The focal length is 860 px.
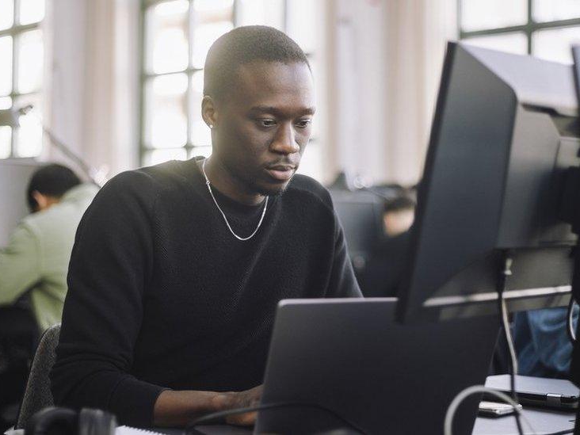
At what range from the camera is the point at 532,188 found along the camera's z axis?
848mm

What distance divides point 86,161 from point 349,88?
2.68 metres

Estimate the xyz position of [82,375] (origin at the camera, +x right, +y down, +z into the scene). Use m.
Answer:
(-0.27, 0.21, 1.12)

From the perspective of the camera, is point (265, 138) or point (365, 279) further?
point (365, 279)

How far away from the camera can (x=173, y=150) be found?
23.4 ft

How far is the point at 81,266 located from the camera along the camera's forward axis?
1184mm

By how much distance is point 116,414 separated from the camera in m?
1.08

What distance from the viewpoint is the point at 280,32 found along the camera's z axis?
1339 mm

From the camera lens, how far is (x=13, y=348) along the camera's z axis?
5182 millimetres

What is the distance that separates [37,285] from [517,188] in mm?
2507

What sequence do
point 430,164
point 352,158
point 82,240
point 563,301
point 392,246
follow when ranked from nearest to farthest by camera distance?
point 430,164 < point 563,301 < point 82,240 < point 392,246 < point 352,158

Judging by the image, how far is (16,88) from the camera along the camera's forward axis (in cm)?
803

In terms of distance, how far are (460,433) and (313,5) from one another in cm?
509

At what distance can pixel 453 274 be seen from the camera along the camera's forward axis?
806 mm

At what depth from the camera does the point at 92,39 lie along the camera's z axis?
7272 millimetres

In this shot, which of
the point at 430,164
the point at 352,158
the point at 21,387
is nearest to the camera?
the point at 430,164

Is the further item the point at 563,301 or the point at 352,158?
the point at 352,158

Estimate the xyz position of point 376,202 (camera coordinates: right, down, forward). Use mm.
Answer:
(421, -73, 4163)

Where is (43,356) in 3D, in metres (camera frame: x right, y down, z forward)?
(-0.38, 0.21, 1.32)

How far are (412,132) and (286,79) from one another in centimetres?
419

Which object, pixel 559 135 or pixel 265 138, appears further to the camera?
pixel 265 138

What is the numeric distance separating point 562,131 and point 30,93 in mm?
7494

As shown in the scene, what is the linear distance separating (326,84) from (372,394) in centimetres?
476
